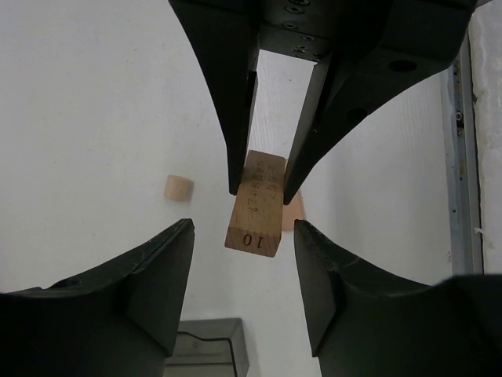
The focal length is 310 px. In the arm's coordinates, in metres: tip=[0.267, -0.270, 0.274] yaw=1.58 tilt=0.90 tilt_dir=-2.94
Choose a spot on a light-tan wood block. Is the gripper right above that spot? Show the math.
Light-tan wood block: at (255, 227)
Going straight down, the gripper lands at: (241, 226)
Error right in the picture ≈ 0.008 m
Error up in the picture ≈ 0.001 m
Picture right, in the arm's axes = (cos(yaw), sin(yaw)) = (cos(1.58), sin(1.58)) = (-0.009, 1.000)
Picture up, in the arm's axes = (-sin(yaw), cos(yaw)) = (-1.000, -0.009)
Move = error right * picture right + error up * picture up = 0.008 * (-0.009, 1.000) + 0.001 * (-1.000, -0.009) = (-0.001, 0.008) m
Target = tip + move = (0.267, -0.270) + (-0.001, 0.008) = (0.266, -0.262) m
Length of the move = sqrt((-0.001)^2 + 0.008^2) = 0.008 m
Lined up (within 0.02 m)? 0.008 < 0.02, so yes
